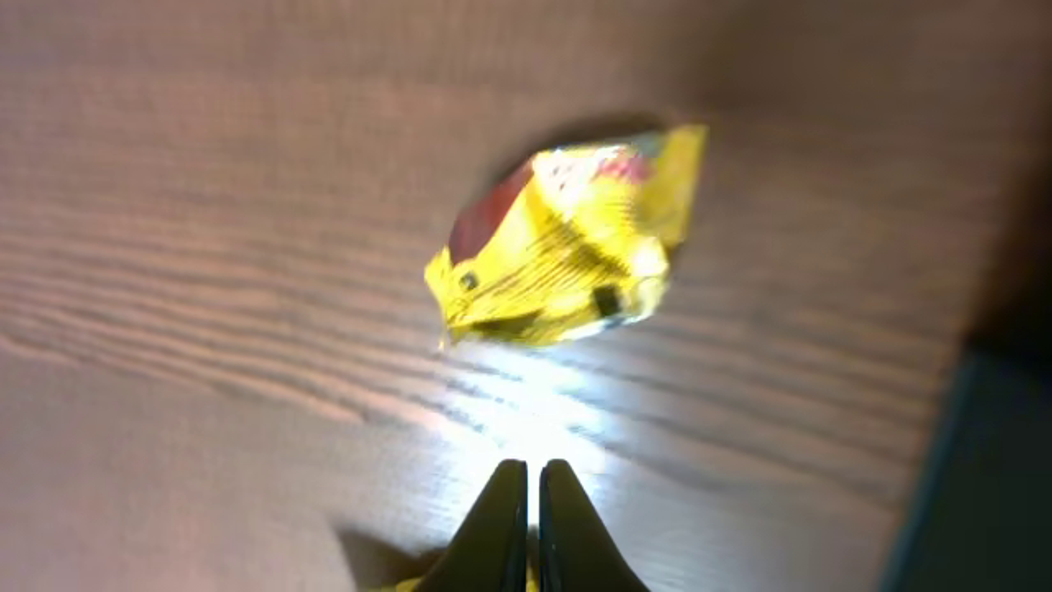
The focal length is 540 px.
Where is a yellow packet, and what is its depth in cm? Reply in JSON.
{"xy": [566, 239], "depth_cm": 17.5}
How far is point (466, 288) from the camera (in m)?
0.17
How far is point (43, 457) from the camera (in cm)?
29.0
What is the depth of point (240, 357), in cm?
24.5
